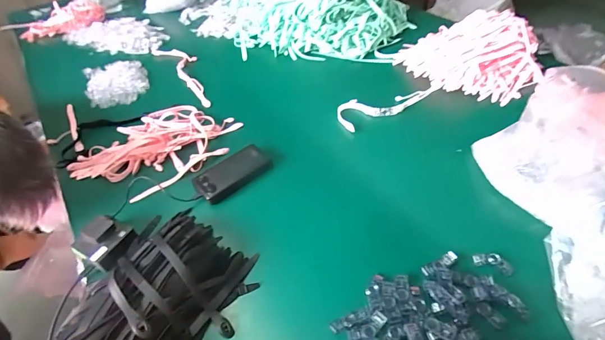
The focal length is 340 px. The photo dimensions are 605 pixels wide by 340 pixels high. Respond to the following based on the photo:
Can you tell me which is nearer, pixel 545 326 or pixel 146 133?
pixel 545 326

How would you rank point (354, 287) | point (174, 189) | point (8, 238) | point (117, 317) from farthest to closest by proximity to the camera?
point (8, 238), point (354, 287), point (174, 189), point (117, 317)

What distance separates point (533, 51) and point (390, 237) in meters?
0.621

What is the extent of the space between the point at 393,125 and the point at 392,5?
0.597 metres

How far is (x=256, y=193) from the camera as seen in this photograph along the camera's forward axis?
2.333 feet

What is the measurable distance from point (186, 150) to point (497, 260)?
25.24 inches

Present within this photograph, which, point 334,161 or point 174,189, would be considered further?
point 334,161

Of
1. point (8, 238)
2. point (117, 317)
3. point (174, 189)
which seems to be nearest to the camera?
point (117, 317)

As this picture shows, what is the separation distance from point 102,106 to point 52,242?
426 mm

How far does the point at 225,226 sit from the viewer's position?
0.689m

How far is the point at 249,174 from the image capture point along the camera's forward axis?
27.39 inches

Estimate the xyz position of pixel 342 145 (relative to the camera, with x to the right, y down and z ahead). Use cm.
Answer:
(9.8, -6.2, 84.9)

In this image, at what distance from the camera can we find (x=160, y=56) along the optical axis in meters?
1.165

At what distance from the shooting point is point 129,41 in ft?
3.939

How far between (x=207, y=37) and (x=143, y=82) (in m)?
0.299

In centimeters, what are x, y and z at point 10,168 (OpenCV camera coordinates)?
(-45.6, -0.3, 53.5)

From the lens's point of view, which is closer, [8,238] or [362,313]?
[362,313]

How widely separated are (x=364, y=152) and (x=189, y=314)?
0.503m

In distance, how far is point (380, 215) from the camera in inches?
29.94

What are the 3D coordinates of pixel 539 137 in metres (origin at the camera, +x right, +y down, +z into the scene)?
(0.456, -0.063, 0.661)

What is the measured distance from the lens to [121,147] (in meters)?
0.771

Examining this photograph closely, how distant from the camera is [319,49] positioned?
1053 millimetres

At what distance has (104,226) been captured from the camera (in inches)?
23.28
